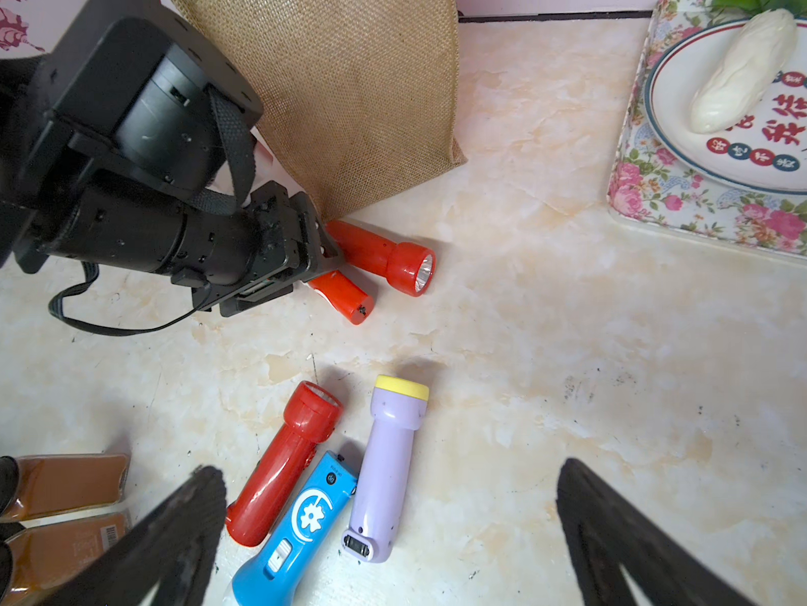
On which side of the red flashlight at 313,411 does the gripper appear in the picture, right or left? -> right
How must the lilac flashlight at 398,407 translate in the camera frame (left/right, up/down, forward/back) to arrive where the red flashlight at 313,411 is? -> left by 6.9 cm / down by 0.8 cm / forward by 1.6 cm
